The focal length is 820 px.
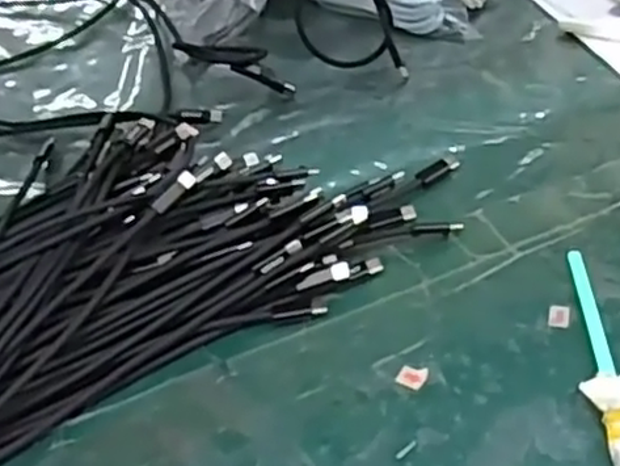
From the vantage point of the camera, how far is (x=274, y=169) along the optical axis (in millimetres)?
459

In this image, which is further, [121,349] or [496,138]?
[496,138]

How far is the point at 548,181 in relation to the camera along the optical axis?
441 mm

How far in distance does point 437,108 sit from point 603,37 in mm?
130

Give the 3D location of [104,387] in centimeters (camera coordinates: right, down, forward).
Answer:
(-9.2, 7.0, 39.2)

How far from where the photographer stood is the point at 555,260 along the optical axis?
0.398 m

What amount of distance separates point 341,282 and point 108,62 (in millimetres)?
310

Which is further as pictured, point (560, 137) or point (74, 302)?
point (560, 137)

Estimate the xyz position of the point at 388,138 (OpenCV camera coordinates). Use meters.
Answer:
(0.048, -0.058, 0.498)

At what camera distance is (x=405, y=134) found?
0.497m

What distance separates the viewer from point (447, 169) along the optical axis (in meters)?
0.459

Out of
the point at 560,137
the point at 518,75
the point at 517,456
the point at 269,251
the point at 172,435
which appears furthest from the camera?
the point at 518,75

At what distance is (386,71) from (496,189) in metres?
0.143

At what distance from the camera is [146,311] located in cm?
40.2

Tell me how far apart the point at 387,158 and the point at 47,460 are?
0.775 feet

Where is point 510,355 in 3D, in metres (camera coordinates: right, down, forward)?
(0.091, 0.055, 0.366)

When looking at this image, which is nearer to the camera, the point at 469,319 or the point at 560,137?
the point at 469,319

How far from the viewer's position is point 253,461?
13.96 inches

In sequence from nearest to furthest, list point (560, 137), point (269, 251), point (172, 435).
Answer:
point (172, 435) → point (269, 251) → point (560, 137)

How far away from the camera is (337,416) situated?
0.361 metres

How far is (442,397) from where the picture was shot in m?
0.358

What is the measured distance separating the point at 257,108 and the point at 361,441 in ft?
0.861

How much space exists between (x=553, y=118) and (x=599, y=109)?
2.9cm
